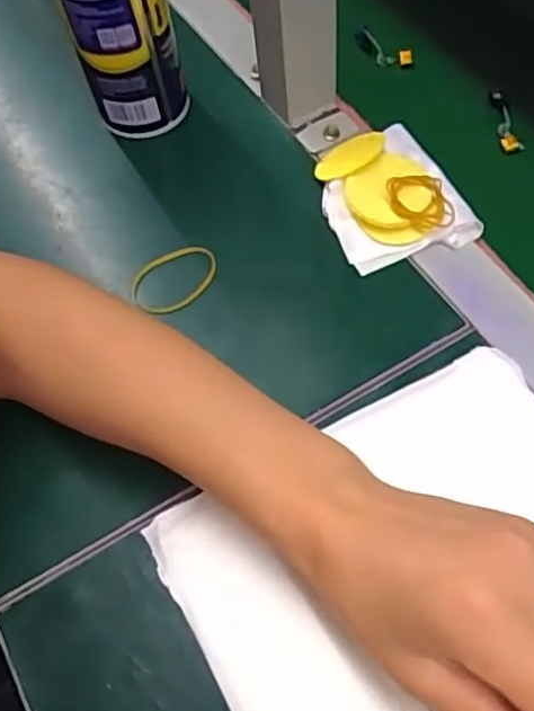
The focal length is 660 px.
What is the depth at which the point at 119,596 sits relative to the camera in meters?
0.324

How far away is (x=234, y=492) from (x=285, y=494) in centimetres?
2.4

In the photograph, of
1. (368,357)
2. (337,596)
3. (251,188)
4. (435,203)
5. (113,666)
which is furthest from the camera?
(251,188)

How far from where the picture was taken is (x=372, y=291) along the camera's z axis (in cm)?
41.4

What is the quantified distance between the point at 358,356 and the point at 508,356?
0.085 meters

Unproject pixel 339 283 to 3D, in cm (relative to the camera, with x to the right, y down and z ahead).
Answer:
(4.6, -4.3, 41.7)

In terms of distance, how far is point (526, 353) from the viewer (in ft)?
1.239

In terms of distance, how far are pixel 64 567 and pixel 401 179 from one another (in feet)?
1.000

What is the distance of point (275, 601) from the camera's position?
0.302 meters

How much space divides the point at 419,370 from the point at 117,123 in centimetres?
28.4

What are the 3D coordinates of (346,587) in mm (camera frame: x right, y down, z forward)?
(30, 88, 241)

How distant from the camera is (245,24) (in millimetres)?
568

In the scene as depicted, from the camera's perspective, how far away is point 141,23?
0.442 meters

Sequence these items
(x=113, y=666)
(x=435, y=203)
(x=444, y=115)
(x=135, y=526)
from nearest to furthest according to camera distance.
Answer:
(x=113, y=666), (x=135, y=526), (x=435, y=203), (x=444, y=115)

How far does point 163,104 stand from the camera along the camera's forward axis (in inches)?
19.16

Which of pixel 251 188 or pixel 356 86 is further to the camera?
pixel 356 86

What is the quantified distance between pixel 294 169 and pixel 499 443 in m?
0.242

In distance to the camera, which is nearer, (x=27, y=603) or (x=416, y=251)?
(x=27, y=603)

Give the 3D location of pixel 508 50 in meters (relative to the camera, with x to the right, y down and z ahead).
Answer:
(0.397, -0.490, 1.121)

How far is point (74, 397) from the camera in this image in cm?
31.9

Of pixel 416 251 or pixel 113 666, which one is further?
pixel 416 251

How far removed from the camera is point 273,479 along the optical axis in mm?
272

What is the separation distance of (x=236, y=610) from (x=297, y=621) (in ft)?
0.098
